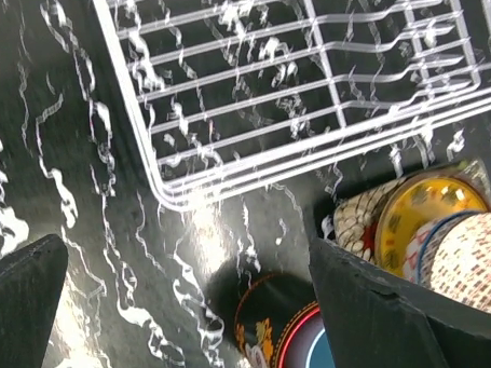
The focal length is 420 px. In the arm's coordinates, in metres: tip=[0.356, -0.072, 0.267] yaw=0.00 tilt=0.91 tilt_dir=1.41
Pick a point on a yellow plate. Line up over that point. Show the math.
Yellow plate: pixel (426, 198)
Spot straight below the gripper: (135, 214)
Error right in the image ≈ 0.300 m
Error up in the image ≈ 0.019 m
Image right, in the arm's axes = (cos(yaw), sin(yaw)) = (cos(0.00), sin(0.00)) = (1.000, 0.000)
Image up, in the arm's axes = (-sin(yaw), cos(yaw)) = (0.000, 1.000)
Move = error right × image right + error up × image up = 0.300 × (1.000, 0.000) + 0.019 × (0.000, 1.000) = (0.300, 0.019) m
New position = tip + move = (0.356, -0.072) + (0.300, 0.019) = (0.656, -0.053) m
Length of the move = √(0.300² + 0.019²) = 0.301 m
Lined up before the move (within 0.02 m)? 0.301 ≥ 0.02, so no
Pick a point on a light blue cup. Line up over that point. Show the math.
Light blue cup: pixel (309, 354)
Spot straight below the gripper: (135, 214)
Error right in the image ≈ 0.119 m
Error up in the image ≈ -0.097 m
Image right, in the arm's axes = (cos(yaw), sin(yaw)) = (cos(0.00), sin(0.00)) = (1.000, 0.000)
Image up, in the arm's axes = (-sin(yaw), cos(yaw)) = (0.000, 1.000)
Move = error right × image right + error up × image up = 0.119 × (1.000, 0.000) + (-0.097) × (0.000, 1.000) = (0.119, -0.097) m
New position = tip + move = (0.356, -0.072) + (0.119, -0.097) = (0.475, -0.169) m
Length of the move = √(0.119² + (-0.097)²) = 0.154 m
Lined up before the move (within 0.02 m)? 0.154 ≥ 0.02, so no
